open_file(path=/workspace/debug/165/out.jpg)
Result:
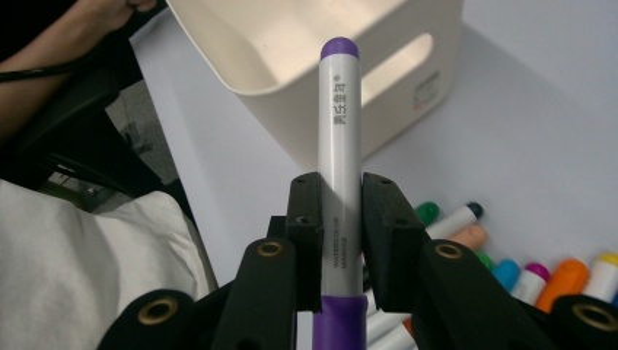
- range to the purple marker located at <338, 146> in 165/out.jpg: 93 mm
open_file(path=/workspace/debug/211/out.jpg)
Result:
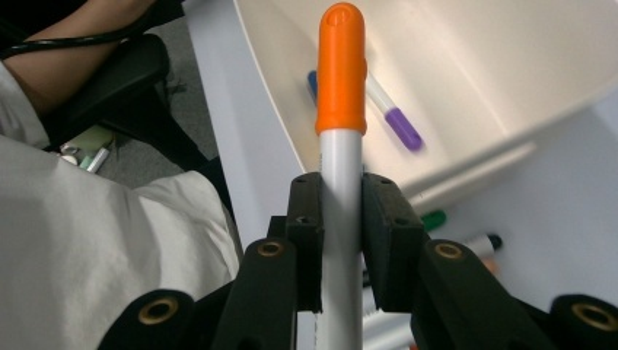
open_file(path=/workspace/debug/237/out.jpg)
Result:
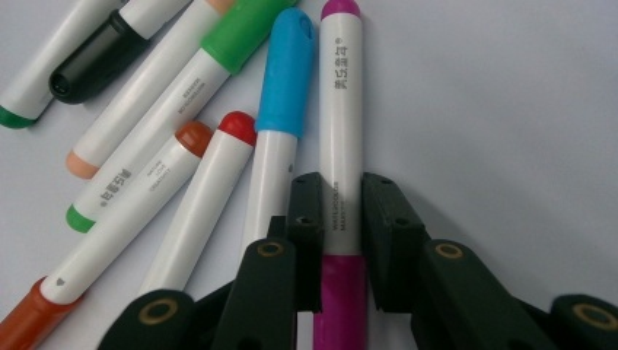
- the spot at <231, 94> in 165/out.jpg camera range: 404 mm
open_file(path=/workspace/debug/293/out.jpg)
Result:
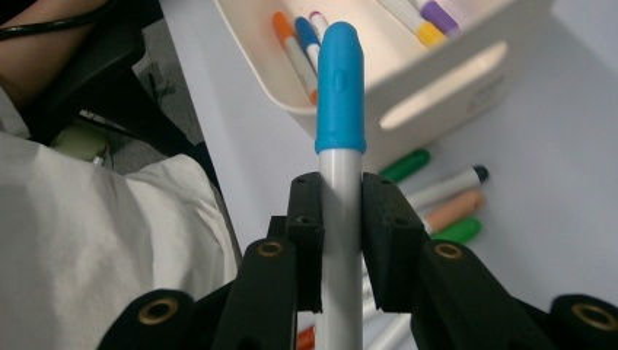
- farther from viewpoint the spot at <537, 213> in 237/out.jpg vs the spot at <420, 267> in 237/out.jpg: The spot at <537, 213> in 237/out.jpg
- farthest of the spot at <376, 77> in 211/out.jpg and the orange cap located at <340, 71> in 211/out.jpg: The spot at <376, 77> in 211/out.jpg
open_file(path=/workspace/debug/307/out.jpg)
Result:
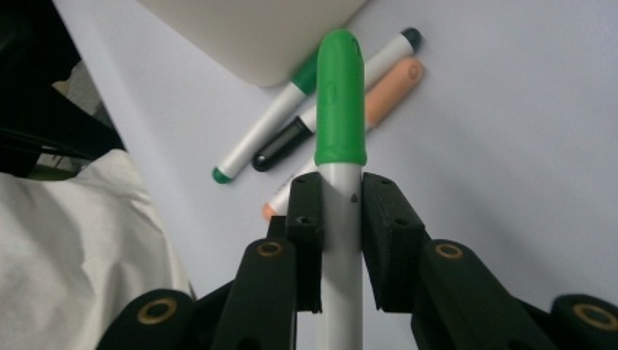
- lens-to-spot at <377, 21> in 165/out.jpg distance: 174 mm
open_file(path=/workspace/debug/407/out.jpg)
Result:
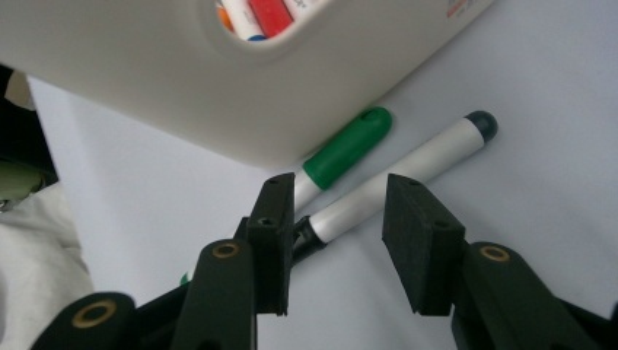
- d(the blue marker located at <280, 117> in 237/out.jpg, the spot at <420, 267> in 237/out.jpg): 67 mm
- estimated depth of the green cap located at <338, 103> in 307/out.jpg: 98 mm
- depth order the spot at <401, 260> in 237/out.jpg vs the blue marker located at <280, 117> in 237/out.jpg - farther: The blue marker located at <280, 117> in 237/out.jpg
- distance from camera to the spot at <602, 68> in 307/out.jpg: 161 mm
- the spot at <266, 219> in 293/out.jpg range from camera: 320 mm
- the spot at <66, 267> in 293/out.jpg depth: 344 mm
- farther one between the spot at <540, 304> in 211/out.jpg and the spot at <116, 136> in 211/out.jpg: The spot at <116, 136> in 211/out.jpg
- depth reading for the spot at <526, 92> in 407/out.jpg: 138 mm
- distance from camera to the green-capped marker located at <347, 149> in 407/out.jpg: 146 mm
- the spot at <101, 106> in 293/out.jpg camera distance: 492 mm
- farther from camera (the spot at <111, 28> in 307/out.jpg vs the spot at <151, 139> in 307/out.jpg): The spot at <111, 28> in 307/out.jpg
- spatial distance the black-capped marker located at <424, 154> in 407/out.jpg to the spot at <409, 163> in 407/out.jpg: 8 mm
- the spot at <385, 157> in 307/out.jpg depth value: 197 mm
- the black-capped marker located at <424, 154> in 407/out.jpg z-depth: 136 mm
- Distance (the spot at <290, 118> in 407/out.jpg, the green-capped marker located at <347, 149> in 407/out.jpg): 38 mm
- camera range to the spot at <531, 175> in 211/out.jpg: 274 mm
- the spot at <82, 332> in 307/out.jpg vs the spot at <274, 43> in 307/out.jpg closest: The spot at <274, 43> in 307/out.jpg
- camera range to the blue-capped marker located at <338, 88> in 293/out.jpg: 102 mm
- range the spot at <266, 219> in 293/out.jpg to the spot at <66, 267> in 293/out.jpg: 231 mm
